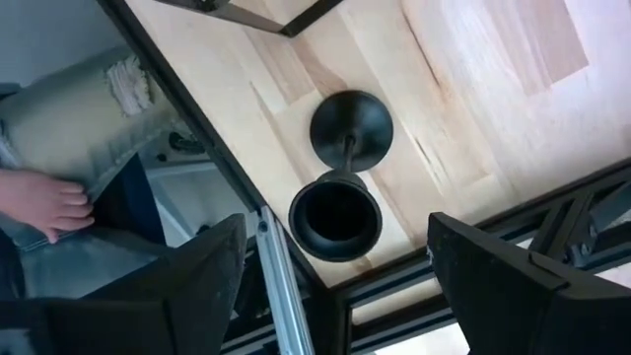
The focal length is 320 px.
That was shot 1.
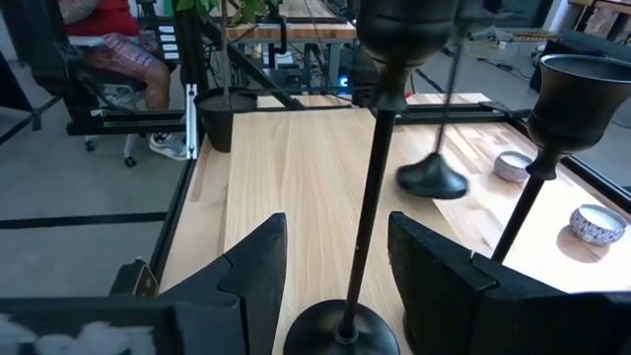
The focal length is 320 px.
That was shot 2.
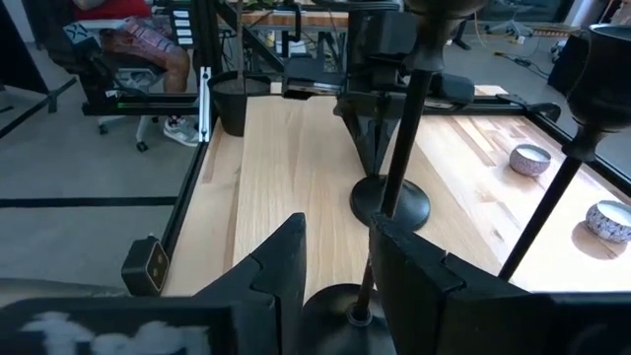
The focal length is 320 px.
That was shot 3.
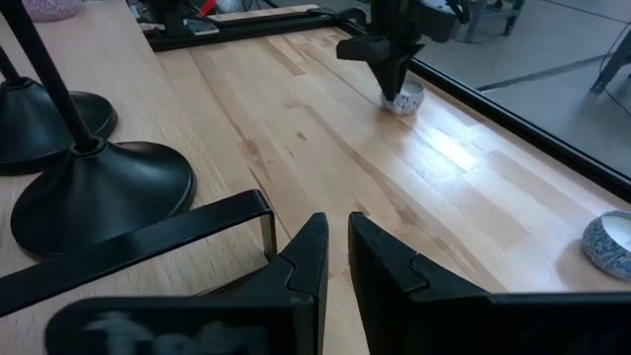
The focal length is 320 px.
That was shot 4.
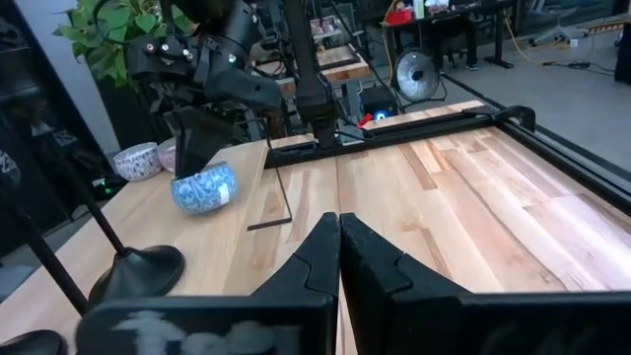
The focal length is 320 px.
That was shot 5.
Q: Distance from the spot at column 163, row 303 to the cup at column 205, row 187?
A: 0.270 meters
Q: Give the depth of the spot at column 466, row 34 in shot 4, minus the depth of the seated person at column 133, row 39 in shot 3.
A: 1.439 meters
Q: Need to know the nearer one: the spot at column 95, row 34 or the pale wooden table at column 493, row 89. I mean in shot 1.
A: The pale wooden table at column 493, row 89
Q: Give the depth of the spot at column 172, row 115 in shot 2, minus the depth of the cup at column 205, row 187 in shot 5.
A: 0.406 meters
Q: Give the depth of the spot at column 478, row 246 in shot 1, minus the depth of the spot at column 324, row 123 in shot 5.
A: -0.637 meters
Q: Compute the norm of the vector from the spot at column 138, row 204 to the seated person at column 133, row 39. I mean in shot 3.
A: 0.872 meters
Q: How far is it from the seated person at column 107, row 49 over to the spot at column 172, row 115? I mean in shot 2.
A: 1.335 meters
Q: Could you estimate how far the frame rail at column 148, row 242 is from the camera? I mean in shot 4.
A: 0.085 meters
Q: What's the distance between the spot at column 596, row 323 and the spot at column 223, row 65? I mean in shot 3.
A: 0.690 meters
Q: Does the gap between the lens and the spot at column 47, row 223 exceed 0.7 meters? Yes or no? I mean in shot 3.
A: Yes
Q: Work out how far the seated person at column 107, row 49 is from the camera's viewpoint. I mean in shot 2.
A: 1.660 meters
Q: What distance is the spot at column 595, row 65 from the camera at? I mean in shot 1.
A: 0.233 meters
